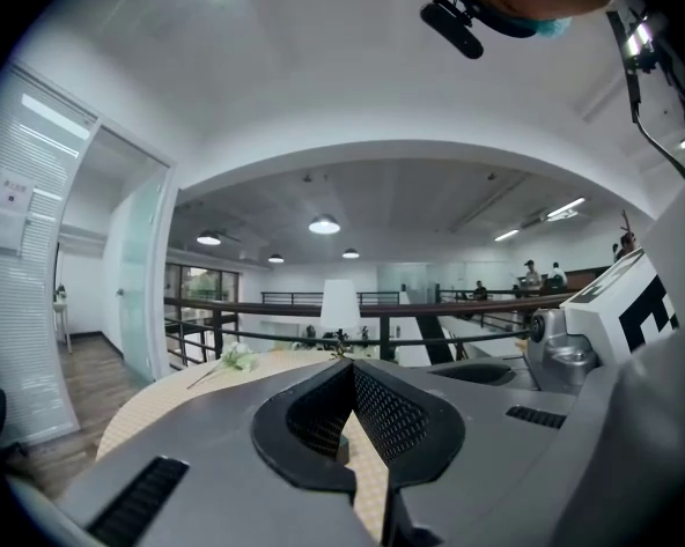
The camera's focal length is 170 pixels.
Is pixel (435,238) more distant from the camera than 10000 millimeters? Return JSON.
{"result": false}
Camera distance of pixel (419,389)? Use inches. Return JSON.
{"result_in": 2.3}
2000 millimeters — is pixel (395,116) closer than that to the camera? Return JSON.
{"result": true}
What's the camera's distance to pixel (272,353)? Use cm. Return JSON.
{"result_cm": 82.8}
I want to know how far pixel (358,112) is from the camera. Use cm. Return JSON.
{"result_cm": 109.2}
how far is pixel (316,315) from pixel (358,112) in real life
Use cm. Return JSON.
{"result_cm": 156.4}
